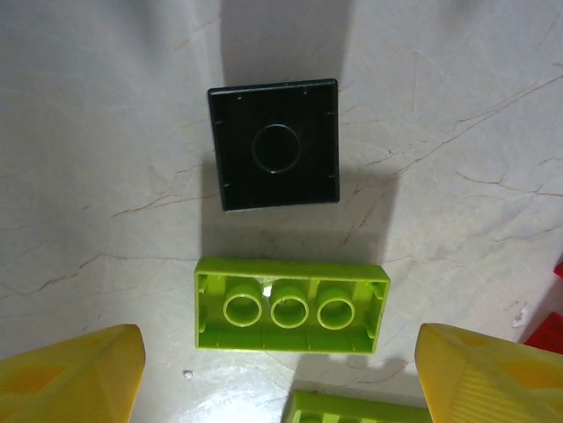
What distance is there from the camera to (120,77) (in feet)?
0.336

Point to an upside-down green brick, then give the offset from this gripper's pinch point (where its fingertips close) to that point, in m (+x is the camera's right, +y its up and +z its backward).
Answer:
(291, 304), offset (0.005, 0.003, -0.030)

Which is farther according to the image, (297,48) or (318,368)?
(318,368)

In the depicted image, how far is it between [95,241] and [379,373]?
0.406ft

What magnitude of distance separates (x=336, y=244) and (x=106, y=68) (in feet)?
0.303

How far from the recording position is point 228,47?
101 mm

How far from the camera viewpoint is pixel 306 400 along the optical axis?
0.468 ft

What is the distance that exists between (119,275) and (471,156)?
129 millimetres

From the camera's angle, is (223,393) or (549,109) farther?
(223,393)

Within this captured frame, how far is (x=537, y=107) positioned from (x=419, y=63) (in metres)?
0.042

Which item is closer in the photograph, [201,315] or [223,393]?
[201,315]

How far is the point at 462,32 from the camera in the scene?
0.101m

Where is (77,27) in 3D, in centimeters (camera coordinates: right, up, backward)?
(-5.7, 5.3, -9.7)

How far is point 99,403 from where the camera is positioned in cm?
7.2

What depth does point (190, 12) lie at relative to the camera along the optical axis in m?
0.097

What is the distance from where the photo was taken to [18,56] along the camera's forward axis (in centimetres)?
9.9

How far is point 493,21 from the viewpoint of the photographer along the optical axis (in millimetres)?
101

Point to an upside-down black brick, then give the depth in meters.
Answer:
[274, 144], 0.089 meters

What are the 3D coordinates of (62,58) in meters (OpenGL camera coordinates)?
(-0.063, 0.045, -0.100)
